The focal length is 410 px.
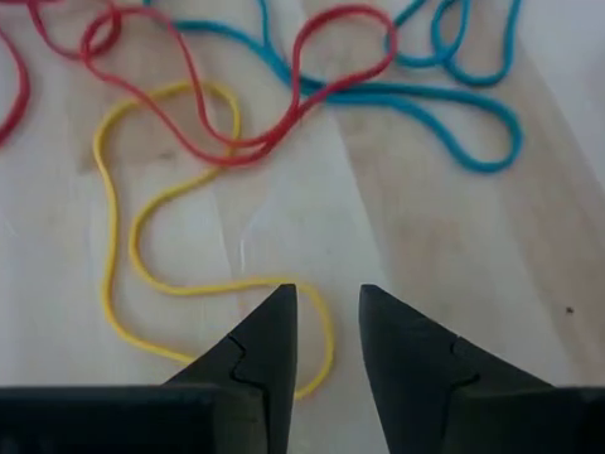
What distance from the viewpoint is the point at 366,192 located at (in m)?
0.13

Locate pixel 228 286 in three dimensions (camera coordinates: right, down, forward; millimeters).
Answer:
(-22, 18, 123)

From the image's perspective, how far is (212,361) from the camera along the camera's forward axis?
64 mm

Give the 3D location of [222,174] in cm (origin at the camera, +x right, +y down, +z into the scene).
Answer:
(-2.6, -1.7, 13.4)

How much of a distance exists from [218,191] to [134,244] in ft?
0.10

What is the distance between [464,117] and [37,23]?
0.523 feet

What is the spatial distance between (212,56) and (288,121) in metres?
0.04

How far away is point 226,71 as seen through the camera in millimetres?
145

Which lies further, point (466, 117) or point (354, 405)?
point (466, 117)

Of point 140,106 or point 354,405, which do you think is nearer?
point 354,405

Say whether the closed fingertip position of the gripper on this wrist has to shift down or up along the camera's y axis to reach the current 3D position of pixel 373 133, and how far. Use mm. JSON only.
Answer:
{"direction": "up", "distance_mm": 52}

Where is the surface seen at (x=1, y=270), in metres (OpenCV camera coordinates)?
(-0.095, 0.014, 0.125)

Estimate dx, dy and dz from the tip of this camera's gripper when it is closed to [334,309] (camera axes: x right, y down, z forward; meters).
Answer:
(0.002, 0.005, 0.013)

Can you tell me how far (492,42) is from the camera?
0.15 m

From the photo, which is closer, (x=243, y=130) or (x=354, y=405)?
(x=354, y=405)

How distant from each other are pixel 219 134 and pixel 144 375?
0.08m

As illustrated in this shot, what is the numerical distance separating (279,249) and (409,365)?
0.207 ft

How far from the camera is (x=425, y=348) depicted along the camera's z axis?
2.76 inches

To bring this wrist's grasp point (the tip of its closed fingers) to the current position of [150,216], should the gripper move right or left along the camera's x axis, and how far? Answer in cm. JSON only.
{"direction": "left", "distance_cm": 5.6}

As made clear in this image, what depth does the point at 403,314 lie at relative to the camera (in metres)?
0.09

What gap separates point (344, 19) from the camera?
0.496ft

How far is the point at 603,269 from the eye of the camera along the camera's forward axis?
12.7 cm

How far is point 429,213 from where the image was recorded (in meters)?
0.13

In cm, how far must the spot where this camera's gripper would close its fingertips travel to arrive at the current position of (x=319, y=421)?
3.5

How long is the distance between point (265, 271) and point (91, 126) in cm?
7.9
